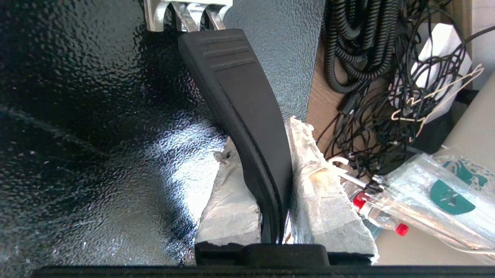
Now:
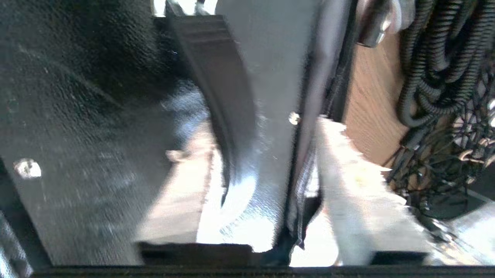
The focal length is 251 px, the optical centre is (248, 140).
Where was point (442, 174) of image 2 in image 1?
[388, 136]
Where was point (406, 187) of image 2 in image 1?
[351, 149]
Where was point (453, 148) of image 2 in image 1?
[392, 109]
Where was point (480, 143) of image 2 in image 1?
[406, 102]
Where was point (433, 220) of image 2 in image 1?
[374, 175]
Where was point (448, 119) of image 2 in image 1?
[381, 83]
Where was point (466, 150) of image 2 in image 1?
[397, 109]
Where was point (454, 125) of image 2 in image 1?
[389, 88]
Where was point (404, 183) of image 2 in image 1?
[349, 147]
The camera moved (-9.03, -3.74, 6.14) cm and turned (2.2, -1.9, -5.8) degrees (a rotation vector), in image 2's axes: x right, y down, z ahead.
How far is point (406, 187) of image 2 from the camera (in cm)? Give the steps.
Match in image 1: (351, 149)
Lens distortion: small
With the camera's turn undone = (351, 149) rotated by (-2.2, 1.9, 5.8) degrees = (359, 170)
Disparity in x = 359 - 406 = -47 px
Pixels from centre = 359 - 248 = 111 px
Depth = (focal length * move right - pixels from centre * move ahead) / disparity = (251 * (-9.03) - 111 * 6.14) / (-47) = (-2266.53 - 681.54) / (-47) = -2948.07 / (-47) = 62.7 cm
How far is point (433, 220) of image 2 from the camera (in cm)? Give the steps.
Match in image 1: (374, 175)
Lens distortion: small
With the camera's turn undone = (374, 175) rotated by (-2.2, 1.9, 5.8) degrees = (381, 199)
Disparity in x = 381 - 433 = -52 px
Pixels from centre = 381 - 248 = 133 px
Depth = (focal length * move right - pixels from centre * move ahead) / disparity = (251 * (-9.03) - 133 * 6.14) / (-52) = (-2266.53 - 816.62) / (-52) = -3083.15 / (-52) = 59.3 cm
